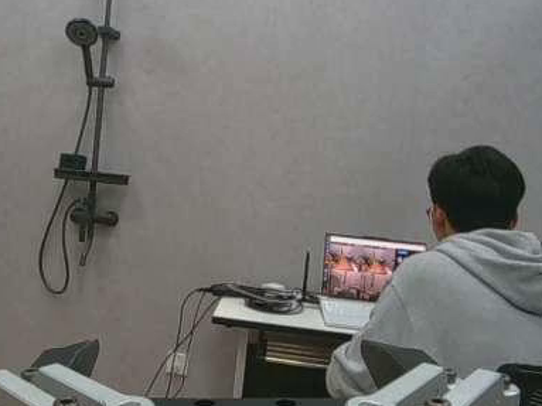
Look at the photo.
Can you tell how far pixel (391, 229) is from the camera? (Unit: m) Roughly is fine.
2.13
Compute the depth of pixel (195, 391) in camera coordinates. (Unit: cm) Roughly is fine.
214
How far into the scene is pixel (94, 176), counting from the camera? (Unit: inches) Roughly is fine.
79
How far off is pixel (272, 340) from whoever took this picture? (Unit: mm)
1683
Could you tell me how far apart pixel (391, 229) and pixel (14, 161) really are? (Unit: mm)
1499
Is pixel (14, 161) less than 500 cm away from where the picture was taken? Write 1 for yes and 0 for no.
1
